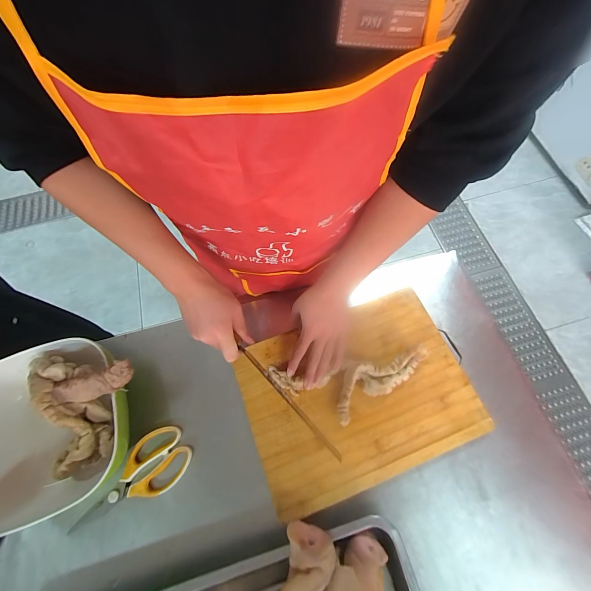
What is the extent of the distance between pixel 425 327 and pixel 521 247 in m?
1.458

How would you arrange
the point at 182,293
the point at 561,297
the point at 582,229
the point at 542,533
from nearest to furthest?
the point at 182,293 < the point at 542,533 < the point at 561,297 < the point at 582,229

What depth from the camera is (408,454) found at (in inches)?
17.81

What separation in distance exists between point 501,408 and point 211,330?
502mm

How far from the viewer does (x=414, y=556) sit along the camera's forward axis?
42.4 cm

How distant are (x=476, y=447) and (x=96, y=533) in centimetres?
62.2

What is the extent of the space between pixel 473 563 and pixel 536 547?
0.100 m

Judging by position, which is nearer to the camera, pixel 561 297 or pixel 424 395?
pixel 424 395

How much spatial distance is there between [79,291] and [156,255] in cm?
143.6

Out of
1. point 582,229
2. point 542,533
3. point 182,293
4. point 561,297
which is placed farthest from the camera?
point 582,229

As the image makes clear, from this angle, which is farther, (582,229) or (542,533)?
(582,229)

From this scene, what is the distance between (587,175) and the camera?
5.019ft

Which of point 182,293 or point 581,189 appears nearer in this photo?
point 182,293

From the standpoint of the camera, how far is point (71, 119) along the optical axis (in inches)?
7.49

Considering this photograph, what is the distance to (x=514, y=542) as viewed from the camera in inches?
16.65

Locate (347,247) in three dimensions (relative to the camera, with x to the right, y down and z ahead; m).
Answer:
(0.078, -0.072, 0.426)

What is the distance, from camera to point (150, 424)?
0.499m

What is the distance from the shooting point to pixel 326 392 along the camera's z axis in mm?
487

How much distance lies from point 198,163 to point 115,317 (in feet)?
4.949

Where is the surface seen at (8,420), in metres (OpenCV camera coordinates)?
(-0.478, 0.209, 0.471)

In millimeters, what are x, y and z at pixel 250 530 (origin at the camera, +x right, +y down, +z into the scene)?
(-75, 389, 466)

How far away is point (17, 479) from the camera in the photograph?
45.7 centimetres

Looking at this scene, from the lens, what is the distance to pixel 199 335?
38.9cm
